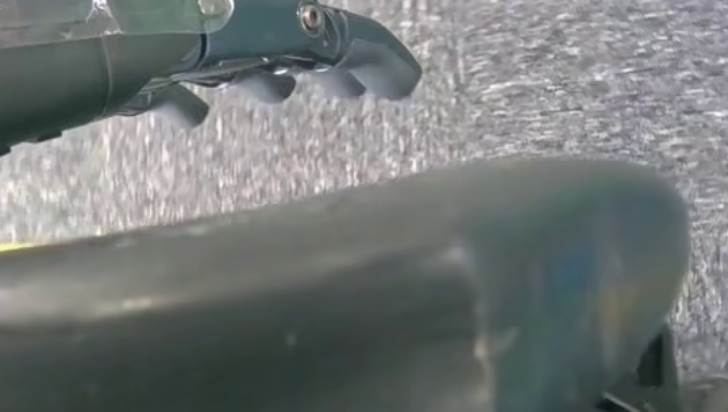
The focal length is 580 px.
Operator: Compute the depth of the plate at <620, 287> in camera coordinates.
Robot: This photo doesn't show any plate.
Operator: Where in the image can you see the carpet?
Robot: <596, 64>
